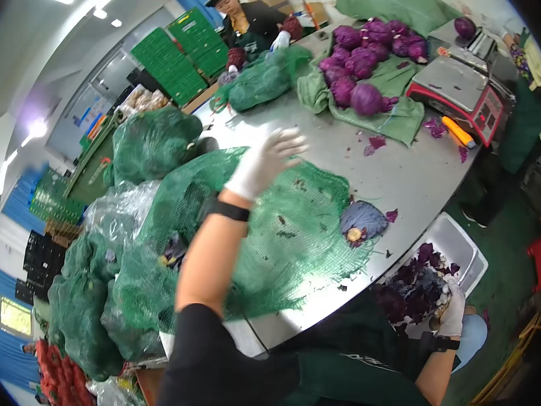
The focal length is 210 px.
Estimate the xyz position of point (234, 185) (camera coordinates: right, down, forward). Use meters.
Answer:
(-0.057, -0.027, 0.333)

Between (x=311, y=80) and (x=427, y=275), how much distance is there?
114.0cm

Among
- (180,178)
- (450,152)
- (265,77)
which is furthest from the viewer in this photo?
(265,77)

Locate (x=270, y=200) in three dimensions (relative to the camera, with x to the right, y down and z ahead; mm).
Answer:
(-1, -7, 596)

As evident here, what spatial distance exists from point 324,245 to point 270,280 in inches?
5.90

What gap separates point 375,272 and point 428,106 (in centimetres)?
55.4

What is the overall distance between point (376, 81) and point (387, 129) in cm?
26.1

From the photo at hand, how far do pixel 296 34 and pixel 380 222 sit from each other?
3.906 ft

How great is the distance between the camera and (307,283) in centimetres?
43.5

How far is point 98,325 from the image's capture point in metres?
0.587

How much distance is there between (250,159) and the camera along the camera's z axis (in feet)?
1.097

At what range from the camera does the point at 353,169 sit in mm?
528

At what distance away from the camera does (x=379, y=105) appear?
51.9 cm

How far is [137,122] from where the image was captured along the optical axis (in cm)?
67.1

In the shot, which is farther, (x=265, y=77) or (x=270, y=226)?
(x=265, y=77)

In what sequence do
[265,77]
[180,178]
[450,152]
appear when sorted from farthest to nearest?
1. [265,77]
2. [180,178]
3. [450,152]

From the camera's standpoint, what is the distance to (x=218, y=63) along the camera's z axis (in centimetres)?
196.8

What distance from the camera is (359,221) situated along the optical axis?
1.458 feet

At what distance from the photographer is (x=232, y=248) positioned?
12.97 inches

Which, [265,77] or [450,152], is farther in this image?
[265,77]

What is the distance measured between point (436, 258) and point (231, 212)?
1.263 meters

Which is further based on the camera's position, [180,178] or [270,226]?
[180,178]

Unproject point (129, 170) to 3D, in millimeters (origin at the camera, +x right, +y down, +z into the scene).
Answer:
(-603, -136, 737)
